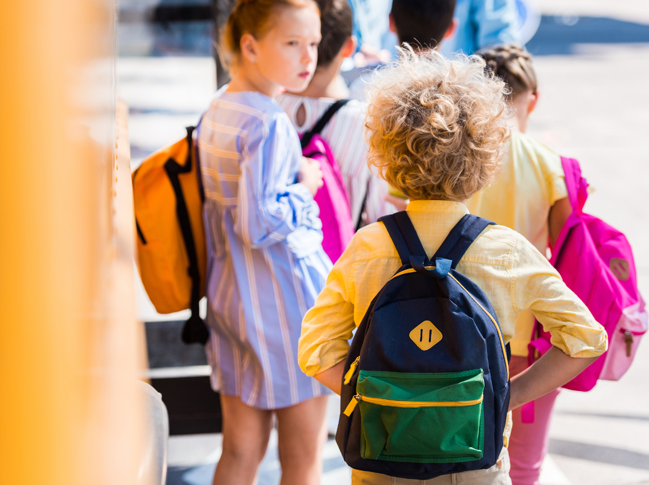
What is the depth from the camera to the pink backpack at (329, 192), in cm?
346.8
